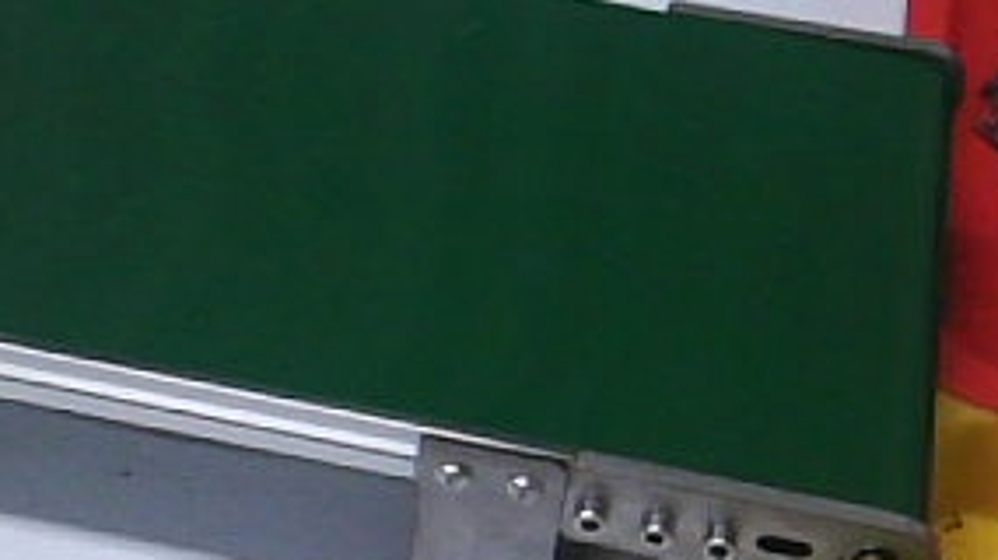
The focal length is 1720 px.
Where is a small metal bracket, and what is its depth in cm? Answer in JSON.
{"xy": [484, 502], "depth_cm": 38.4}
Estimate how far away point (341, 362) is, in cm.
38.1
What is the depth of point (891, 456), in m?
0.38
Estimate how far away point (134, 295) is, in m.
0.39
